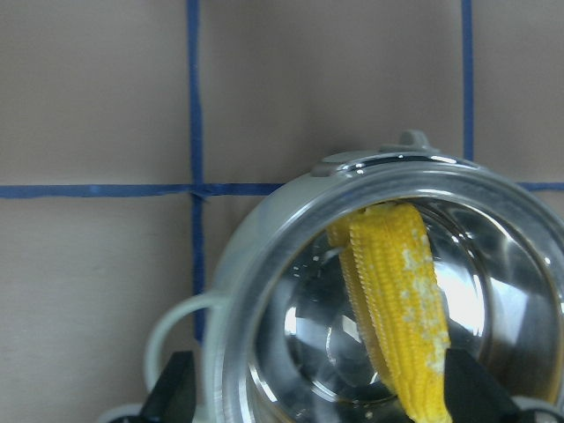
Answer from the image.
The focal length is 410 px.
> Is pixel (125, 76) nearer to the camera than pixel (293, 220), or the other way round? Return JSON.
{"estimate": "pixel (293, 220)"}
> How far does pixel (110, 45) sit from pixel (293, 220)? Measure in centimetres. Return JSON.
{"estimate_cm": 22.1}
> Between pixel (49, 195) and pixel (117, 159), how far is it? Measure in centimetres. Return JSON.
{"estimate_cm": 5.7}
